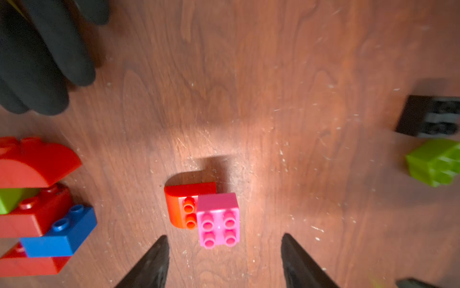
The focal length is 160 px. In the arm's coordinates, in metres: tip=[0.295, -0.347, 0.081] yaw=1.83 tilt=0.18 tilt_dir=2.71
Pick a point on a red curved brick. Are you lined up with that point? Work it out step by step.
Red curved brick: pixel (176, 199)
Going straight down, the gripper lands at: (222, 201)
Error right in the picture ~ -0.038 m
Error up in the picture ~ -0.006 m
Picture right, in the arm's axes = (cos(yaw), sin(yaw)) = (cos(1.83), sin(1.83)) = (-0.256, 0.967)
Picture up, in the arm's axes = (-sin(yaw), cos(yaw)) = (-0.967, -0.256)
Move = error right * picture right + error up * picture up = -0.038 * (-0.256, 0.967) + (-0.006) * (-0.967, -0.256) = (0.016, -0.035) m
Target = tip + move = (0.295, -0.347) + (0.016, -0.035) = (0.311, -0.382) m
Distance to move = sqrt(0.016**2 + (-0.035)**2) = 0.038 m
Lined up (within 0.02 m)? 0.038 >= 0.02, so no
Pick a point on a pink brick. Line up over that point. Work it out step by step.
Pink brick: pixel (218, 219)
Going straight down, the gripper lands at: (222, 201)
Error right in the picture ~ -0.003 m
Error up in the picture ~ -0.011 m
Picture right, in the arm's axes = (cos(yaw), sin(yaw)) = (cos(1.83), sin(1.83)) = (-0.256, 0.967)
Picture up, in the arm's axes = (-sin(yaw), cos(yaw)) = (-0.967, -0.256)
Move = error right * picture right + error up * picture up = -0.003 * (-0.256, 0.967) + (-0.011) * (-0.967, -0.256) = (0.011, 0.000) m
Target = tip + move = (0.295, -0.347) + (0.011, 0.000) = (0.306, -0.347) m
Distance to move = sqrt(0.011**2 + 0.000**2) = 0.011 m
Lined up already (within 0.02 m)? 0.011 < 0.02, so yes
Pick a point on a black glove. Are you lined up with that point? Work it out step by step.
Black glove: pixel (37, 62)
Going straight down, the gripper lands at: (222, 201)
Error right in the picture ~ -0.110 m
Error up in the picture ~ 0.092 m
Picture right, in the arm's axes = (cos(yaw), sin(yaw)) = (cos(1.83), sin(1.83)) = (-0.256, 0.967)
Picture up, in the arm's axes = (-sin(yaw), cos(yaw)) = (-0.967, -0.256)
Move = error right * picture right + error up * picture up = -0.110 * (-0.256, 0.967) + 0.092 * (-0.967, -0.256) = (-0.061, -0.130) m
Target = tip + move = (0.295, -0.347) + (-0.061, -0.130) = (0.234, -0.477) m
Distance to move = sqrt((-0.061)**2 + (-0.130)**2) = 0.144 m
Lined up (within 0.02 m)? 0.144 >= 0.02, so no
